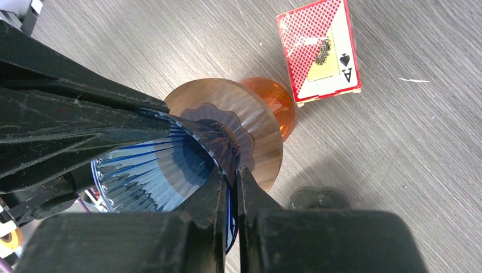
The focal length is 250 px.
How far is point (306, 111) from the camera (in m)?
0.282
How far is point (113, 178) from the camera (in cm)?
15.0
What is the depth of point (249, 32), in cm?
28.1
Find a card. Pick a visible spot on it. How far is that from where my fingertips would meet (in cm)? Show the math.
Where the fingertips would meet: pixel (233, 169), depth ≈ 14.9 cm
Card: pixel (315, 28), depth ≈ 23.7 cm
Forward = object depth - fingertip depth = 23.7 - 14.9 = 8.8 cm
Right of the fingertips ≈ 7.9 cm
Down from the fingertips ≈ -12.6 cm
Total distance = sqrt(forward^2 + right^2 + down^2) = sqrt(8.8^2 + 7.9^2 + (-12.6)^2) = 17.3 cm
